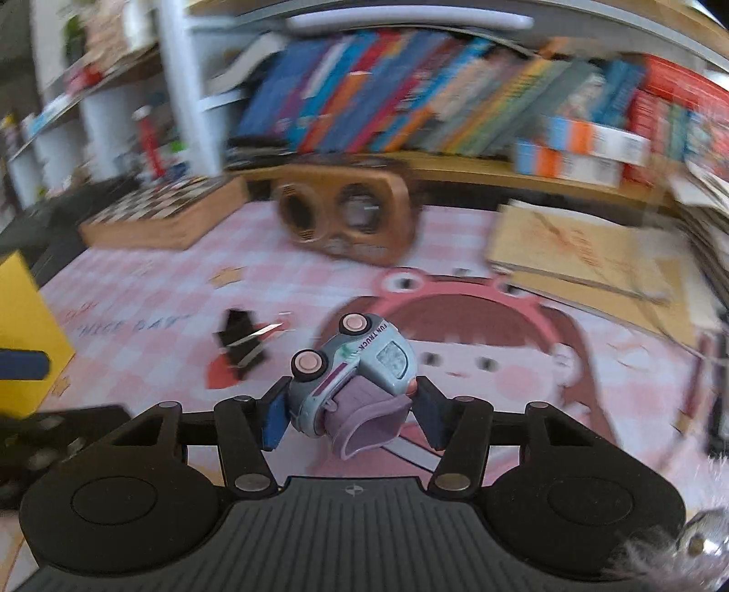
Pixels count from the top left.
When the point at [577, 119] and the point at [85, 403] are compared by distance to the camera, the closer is the point at [85, 403].
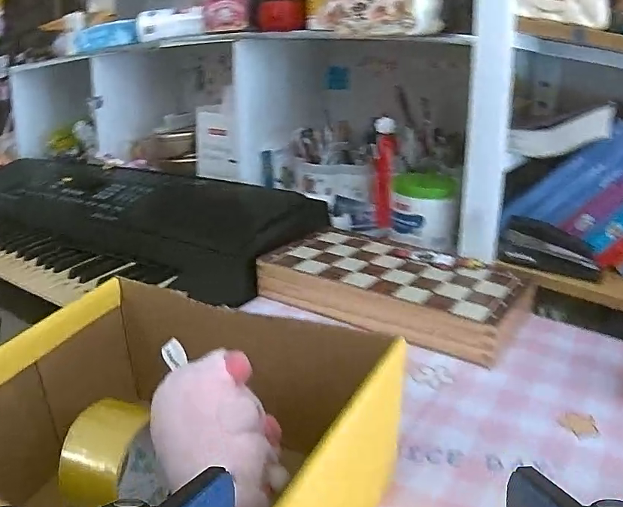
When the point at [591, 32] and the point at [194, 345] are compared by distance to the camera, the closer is the point at [194, 345].
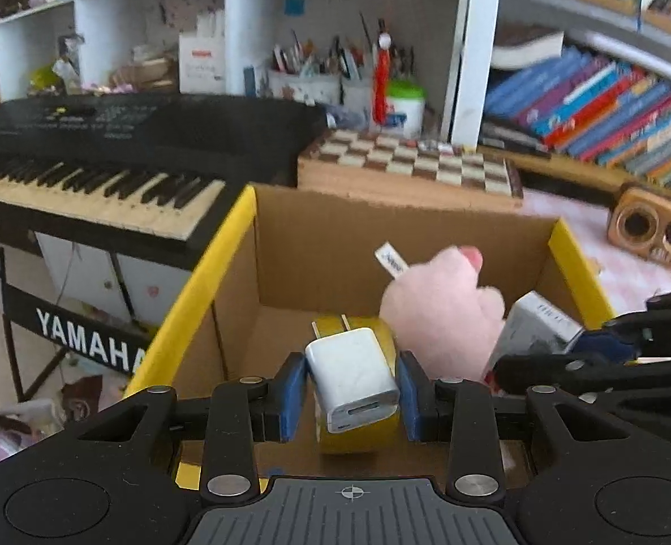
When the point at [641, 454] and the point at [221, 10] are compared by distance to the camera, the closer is the point at [641, 454].
